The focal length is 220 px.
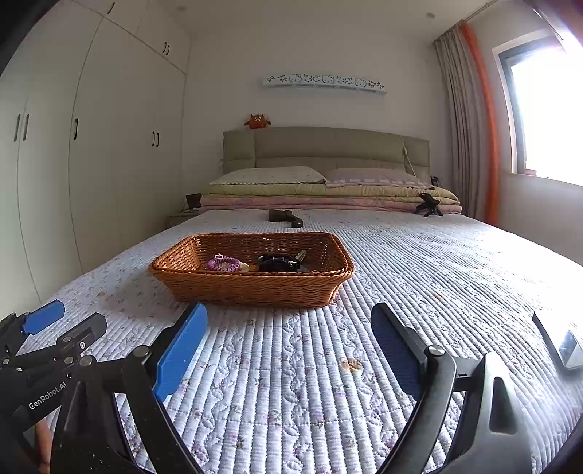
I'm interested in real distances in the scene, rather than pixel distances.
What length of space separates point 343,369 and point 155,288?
0.325 meters

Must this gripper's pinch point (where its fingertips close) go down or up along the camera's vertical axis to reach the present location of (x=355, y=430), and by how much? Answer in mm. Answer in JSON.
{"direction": "down", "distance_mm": 106}

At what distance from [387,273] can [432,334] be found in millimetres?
189

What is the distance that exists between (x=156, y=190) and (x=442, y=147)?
2.749 meters

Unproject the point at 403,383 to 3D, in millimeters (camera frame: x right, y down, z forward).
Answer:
(45, 56, 68)

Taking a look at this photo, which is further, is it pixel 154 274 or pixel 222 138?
pixel 222 138

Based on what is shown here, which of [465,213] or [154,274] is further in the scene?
[465,213]

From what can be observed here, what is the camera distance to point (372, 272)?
0.410 metres

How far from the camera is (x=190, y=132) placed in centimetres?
185.9

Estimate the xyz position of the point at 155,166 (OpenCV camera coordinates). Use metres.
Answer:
(-1.118, -0.628, 1.521)

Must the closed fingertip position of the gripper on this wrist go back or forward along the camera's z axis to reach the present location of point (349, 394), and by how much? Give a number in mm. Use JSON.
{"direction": "forward", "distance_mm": 26}

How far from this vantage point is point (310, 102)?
1.756 metres

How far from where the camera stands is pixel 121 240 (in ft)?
3.891

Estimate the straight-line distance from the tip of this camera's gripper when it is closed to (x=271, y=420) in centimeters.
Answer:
10.5

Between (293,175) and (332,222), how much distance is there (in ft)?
1.871

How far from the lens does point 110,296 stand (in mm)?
287

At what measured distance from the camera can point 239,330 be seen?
24.9 centimetres

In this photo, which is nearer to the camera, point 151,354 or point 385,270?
point 151,354

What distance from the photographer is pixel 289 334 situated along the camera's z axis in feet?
0.797

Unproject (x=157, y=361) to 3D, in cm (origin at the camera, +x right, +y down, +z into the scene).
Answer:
(-4.9, 4.3, 6.2)

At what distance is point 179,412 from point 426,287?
0.389 m

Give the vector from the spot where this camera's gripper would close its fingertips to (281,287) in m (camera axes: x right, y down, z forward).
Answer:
(-0.013, 0.019, 0.141)

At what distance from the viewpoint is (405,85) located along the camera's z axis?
1629mm

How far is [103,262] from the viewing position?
1003mm

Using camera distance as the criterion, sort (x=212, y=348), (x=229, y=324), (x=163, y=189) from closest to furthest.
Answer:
(x=212, y=348) → (x=229, y=324) → (x=163, y=189)

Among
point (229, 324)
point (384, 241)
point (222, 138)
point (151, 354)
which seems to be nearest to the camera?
point (151, 354)

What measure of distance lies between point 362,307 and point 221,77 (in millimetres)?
2350
